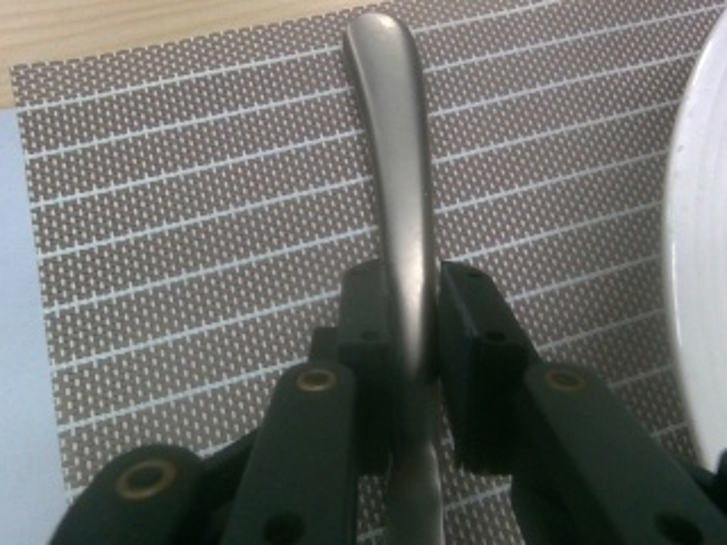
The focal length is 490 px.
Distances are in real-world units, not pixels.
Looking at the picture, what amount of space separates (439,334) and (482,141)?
0.185 ft

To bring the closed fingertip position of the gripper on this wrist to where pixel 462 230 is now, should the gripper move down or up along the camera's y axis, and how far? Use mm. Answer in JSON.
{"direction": "up", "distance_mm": 17}

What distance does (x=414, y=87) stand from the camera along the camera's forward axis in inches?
4.30

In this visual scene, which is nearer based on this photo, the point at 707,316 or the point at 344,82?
the point at 707,316

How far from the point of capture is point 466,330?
75 mm

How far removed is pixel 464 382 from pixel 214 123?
8.6cm

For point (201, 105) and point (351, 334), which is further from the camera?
point (201, 105)

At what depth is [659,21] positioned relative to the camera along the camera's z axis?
135 mm

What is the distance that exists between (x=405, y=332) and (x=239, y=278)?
42mm

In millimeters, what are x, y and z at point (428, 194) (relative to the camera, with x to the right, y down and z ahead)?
(14, -17, 104)

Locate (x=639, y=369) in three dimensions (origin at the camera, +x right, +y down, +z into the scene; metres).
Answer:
(0.063, 0.022, 0.112)

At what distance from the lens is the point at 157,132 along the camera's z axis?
0.118 metres

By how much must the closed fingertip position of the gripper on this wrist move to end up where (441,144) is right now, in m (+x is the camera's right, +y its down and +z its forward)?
(0.009, -0.039, 0.007)

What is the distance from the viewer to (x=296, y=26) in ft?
0.417

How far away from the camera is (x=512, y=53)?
0.129 m

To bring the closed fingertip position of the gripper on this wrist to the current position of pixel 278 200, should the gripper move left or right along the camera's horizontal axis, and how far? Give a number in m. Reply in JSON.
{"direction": "left", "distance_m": 0.030}

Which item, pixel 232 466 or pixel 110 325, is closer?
pixel 232 466

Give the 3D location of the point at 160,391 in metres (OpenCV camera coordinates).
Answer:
(-0.043, 0.025, 0.104)

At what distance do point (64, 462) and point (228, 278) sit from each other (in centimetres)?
4.9

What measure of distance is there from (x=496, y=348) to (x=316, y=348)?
0.029 meters

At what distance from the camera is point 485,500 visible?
0.088 meters

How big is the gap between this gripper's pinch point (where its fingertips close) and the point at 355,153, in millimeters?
37

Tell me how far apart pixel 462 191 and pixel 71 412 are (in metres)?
0.099

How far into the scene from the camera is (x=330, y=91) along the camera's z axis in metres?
0.123

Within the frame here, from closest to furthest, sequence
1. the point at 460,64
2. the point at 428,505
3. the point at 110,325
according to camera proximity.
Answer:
1. the point at 428,505
2. the point at 110,325
3. the point at 460,64

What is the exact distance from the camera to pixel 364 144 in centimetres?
11.3

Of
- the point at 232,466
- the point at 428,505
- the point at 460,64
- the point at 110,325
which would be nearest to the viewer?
the point at 232,466
